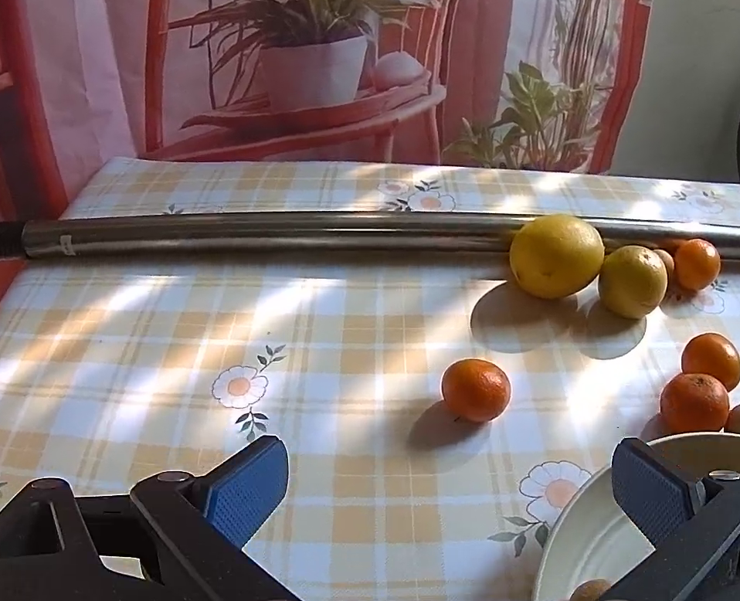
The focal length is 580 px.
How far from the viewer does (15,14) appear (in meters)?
0.407

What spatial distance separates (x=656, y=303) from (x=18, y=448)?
1.265ft

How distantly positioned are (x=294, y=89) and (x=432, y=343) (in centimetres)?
42.3

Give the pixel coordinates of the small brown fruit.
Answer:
(585, 592)

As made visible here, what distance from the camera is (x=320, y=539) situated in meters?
0.236

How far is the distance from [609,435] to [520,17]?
0.695 m

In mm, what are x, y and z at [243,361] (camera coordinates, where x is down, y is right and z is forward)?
(33, -71, 318)

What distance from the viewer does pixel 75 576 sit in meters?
0.063

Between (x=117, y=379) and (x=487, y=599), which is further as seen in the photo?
(x=117, y=379)

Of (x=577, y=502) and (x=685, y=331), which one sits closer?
(x=577, y=502)

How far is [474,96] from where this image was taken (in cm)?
81.1

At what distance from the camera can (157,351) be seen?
32.3cm

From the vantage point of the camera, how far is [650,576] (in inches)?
2.38

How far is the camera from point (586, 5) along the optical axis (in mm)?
799

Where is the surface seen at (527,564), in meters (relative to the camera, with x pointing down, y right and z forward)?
(0.113, 0.065, 0.222)

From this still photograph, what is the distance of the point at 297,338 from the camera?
33.3 centimetres

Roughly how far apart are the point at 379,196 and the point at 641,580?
419 millimetres

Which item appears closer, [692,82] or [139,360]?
[139,360]
